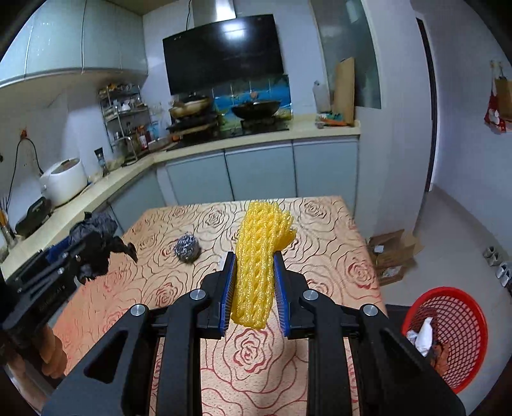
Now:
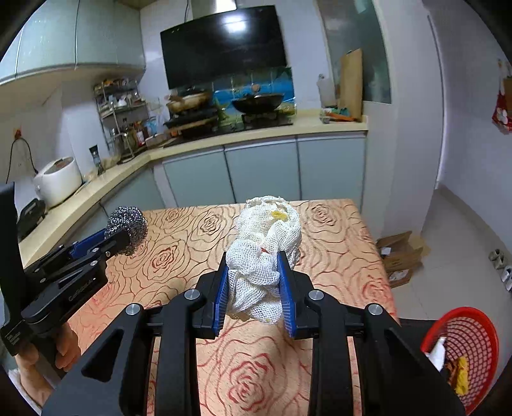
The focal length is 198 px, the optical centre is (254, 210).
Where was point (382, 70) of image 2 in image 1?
[373, 77]
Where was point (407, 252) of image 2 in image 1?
[399, 249]
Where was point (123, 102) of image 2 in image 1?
[127, 107]
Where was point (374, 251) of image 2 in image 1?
[359, 238]
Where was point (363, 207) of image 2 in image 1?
[357, 206]
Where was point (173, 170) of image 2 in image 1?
[175, 172]
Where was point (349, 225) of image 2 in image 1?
[338, 218]
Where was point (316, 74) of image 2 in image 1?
[312, 81]
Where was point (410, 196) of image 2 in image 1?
[401, 196]
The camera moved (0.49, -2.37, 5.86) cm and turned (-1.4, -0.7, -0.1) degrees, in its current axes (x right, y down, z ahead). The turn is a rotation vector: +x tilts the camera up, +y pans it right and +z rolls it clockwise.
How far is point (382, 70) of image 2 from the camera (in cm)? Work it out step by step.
Match in image 1: (373, 77)
Lens distortion: too large to triangulate
Estimated depth ≈ 52.6 cm
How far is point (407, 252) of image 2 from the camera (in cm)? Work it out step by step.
Match in image 1: (399, 249)
Lens distortion: too large to triangulate
Estimated depth ≈ 75.7 cm
